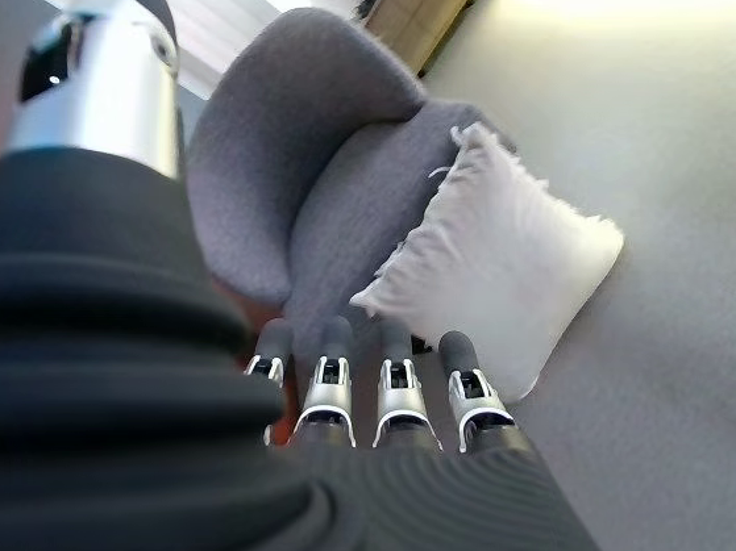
### Camera distance of the cushion at <506, 257>?
A. 42.2 centimeters
B. 24.4 centimeters
C. 73.0 centimeters
C.

### What distance is the surface at <425, 49> from the camera at?
A. 195.6 centimeters
B. 136.0 centimeters
A.

### Next: the surface at <202, 197> or the surface at <262, 20>, which is closer to the camera?
A. the surface at <262, 20>
B. the surface at <202, 197>
B.

